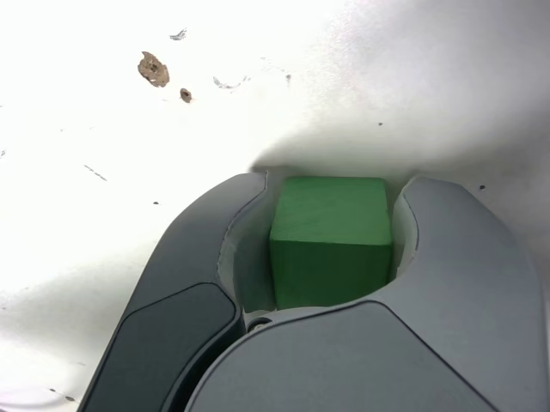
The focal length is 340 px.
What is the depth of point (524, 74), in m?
0.104
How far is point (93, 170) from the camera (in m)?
0.161
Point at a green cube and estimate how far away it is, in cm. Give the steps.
Pixel: (331, 232)
Endpoints: (269, 244), (391, 236)
Size in pixels = √((391 − 269)² + (244 − 236)²) = 122 px
Actual size ≈ 3.9 cm
Distance from the camera = focal length × actual size ÷ size in pixels = 340 × 3.9 ÷ 122 = 10.9 cm
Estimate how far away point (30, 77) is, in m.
0.137
